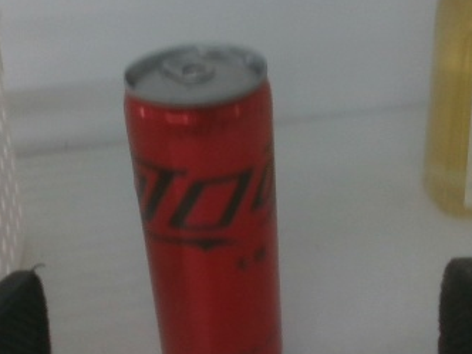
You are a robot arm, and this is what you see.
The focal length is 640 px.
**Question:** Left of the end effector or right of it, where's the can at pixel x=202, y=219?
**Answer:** left

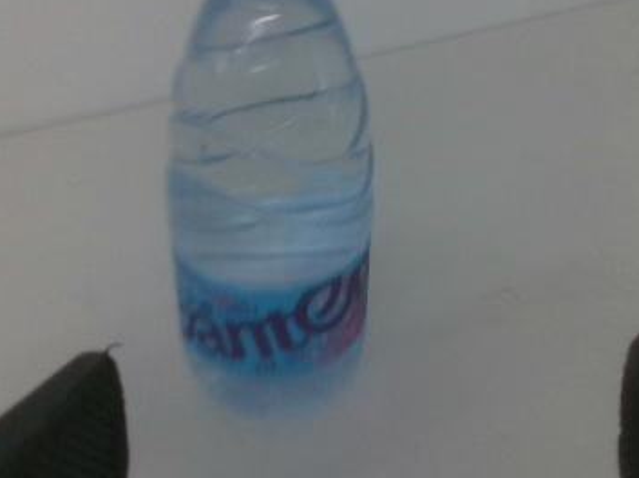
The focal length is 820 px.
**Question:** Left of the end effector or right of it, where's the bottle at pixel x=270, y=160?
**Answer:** left

